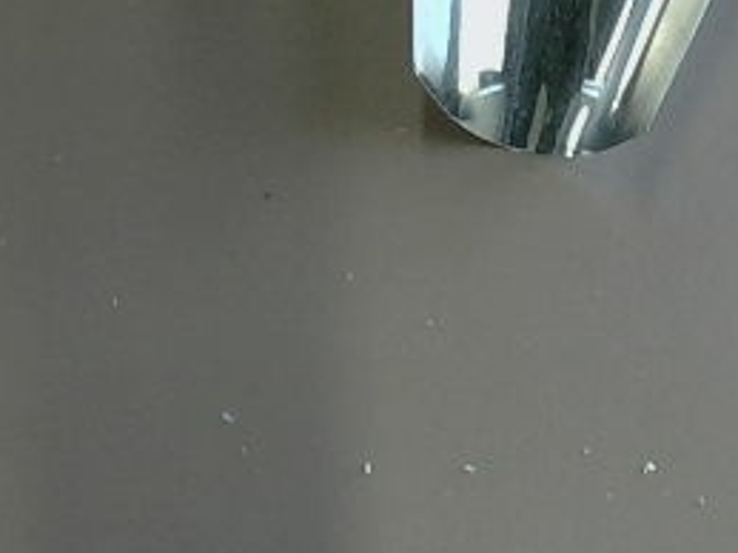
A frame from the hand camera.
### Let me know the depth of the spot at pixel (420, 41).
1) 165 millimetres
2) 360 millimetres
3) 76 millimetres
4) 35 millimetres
2

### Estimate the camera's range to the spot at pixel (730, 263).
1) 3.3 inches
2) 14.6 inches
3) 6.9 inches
2

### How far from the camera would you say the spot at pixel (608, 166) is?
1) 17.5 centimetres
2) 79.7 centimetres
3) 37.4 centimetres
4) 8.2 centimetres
3

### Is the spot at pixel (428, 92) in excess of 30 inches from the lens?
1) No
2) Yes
1

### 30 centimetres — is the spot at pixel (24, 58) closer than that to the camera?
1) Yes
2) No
2

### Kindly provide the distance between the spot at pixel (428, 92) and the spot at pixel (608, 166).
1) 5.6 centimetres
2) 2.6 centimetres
1

